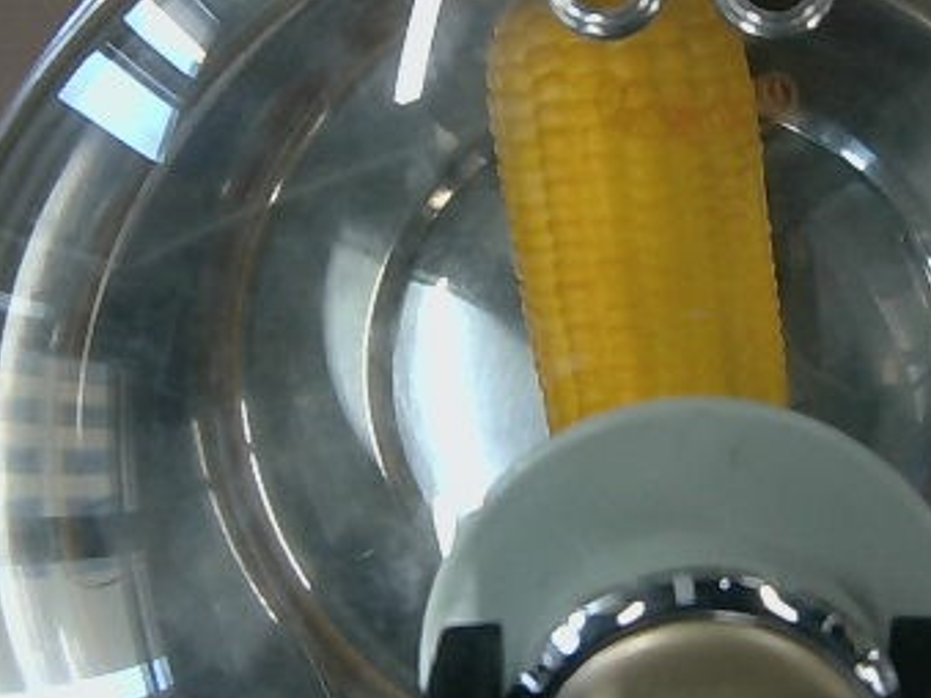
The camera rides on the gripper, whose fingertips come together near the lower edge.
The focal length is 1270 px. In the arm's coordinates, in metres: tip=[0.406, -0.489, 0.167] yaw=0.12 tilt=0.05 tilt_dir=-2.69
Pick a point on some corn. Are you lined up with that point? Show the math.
Corn: at (627, 138)
Spot straight below the gripper: (695, 688)
Gap right in the picture: about -0.009 m
Gap up in the picture: about 0.066 m
Picture right, in the arm's axes = (cos(yaw), sin(yaw)) = (cos(0.12), sin(0.12)) = (0.993, 0.120)
Picture up, in the arm's axes = (-sin(yaw), cos(yaw)) = (-0.120, 0.993)
Move = gap right * picture right + gap up * picture up = -0.009 * (0.993, 0.120) + 0.066 * (-0.120, 0.993) = (-0.017, 0.064) m
New position = tip + move = (0.406, -0.489) + (-0.017, 0.064) = (0.389, -0.425) m
Distance to move = sqrt((-0.017)^2 + 0.064^2) = 0.066 m
Lined up (within 0.02 m)? 0.066 >= 0.02, so no
